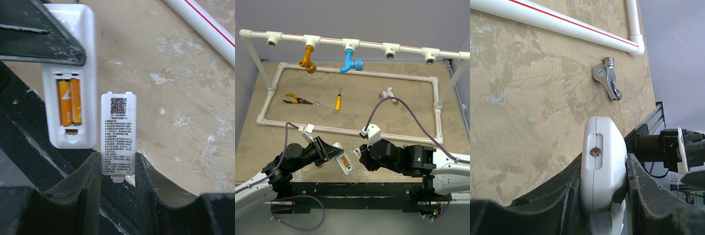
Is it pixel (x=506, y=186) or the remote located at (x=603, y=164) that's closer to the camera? the remote located at (x=603, y=164)
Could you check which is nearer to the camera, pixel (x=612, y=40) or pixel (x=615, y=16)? pixel (x=612, y=40)
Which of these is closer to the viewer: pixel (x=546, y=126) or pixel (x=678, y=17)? pixel (x=546, y=126)
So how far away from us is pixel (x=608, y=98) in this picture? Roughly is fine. 0.45 meters
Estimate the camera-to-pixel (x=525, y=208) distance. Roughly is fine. 0.07 meters
